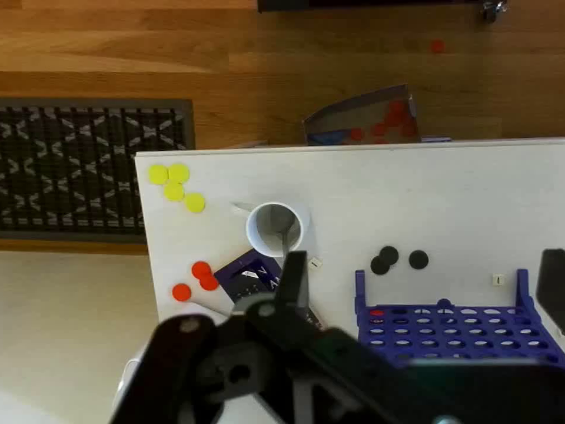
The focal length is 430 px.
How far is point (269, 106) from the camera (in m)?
1.253
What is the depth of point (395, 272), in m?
0.713
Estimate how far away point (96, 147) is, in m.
1.324
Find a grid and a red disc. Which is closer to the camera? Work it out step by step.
Grid: at (438, 338), depth ≈ 57.4 cm
Red disc: at (376, 313), depth ≈ 65.0 cm
Compare the depths: 57.4 < 65.0
Answer: grid
